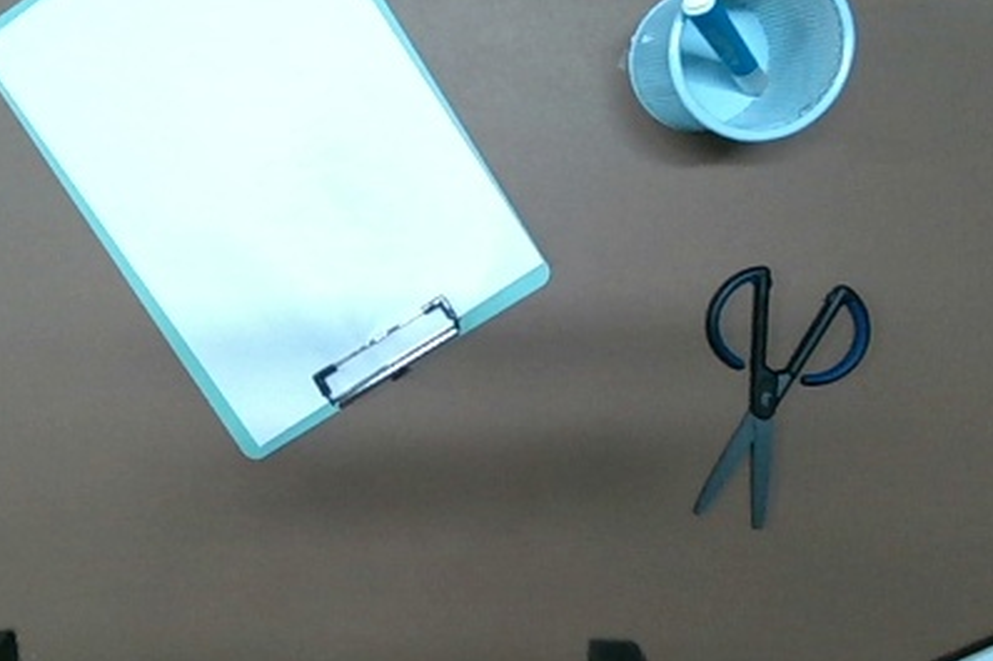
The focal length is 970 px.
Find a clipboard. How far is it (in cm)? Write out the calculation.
Pixel: (215, 81)
Opposite edges: (110, 253), (416, 50)
Size in the image = √((416 - 110)² + (253 - 50)²) = 367 px
True size ≈ 22.3 cm
Depth = focal length · true size / size in the image = 970 · 22.3 / 367 = 58.9 cm
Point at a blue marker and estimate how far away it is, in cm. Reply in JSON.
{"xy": [699, 6], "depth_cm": 44.7}
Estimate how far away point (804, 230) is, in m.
0.576
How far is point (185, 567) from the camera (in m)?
0.627
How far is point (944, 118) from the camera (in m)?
0.562
